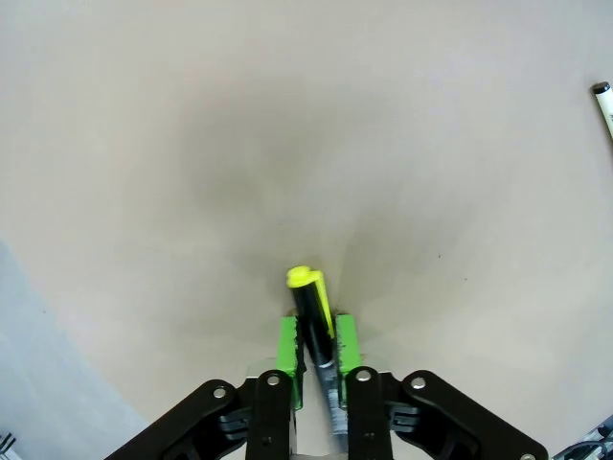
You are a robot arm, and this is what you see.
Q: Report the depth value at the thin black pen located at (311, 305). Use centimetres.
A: The thin black pen located at (311, 305) sits about 14.4 cm away.
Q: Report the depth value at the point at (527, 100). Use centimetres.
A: The point at (527, 100) sits about 12.1 cm away.
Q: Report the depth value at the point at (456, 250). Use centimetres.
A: The point at (456, 250) sits about 14.4 cm away.
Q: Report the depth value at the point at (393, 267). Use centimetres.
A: The point at (393, 267) sits about 14.8 cm away.
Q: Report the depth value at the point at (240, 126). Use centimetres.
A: The point at (240, 126) sits about 13.3 cm away.
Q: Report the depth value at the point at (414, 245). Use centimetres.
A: The point at (414, 245) sits about 14.4 cm away.
